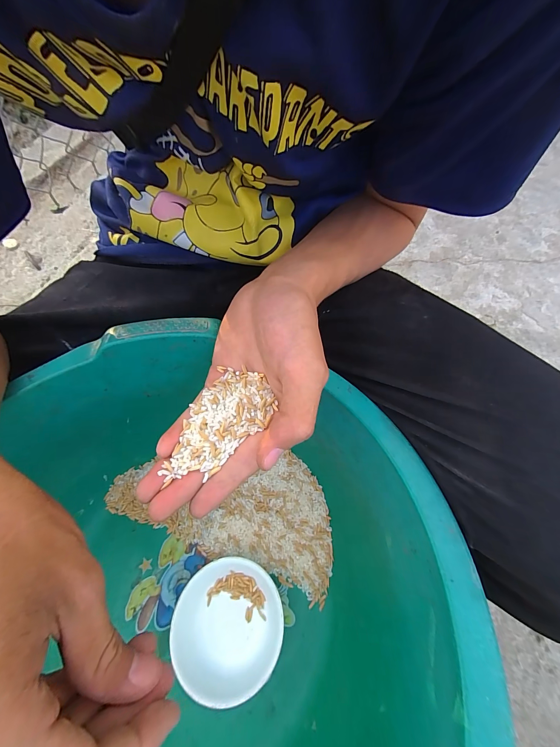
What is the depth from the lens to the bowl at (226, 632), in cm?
23.0
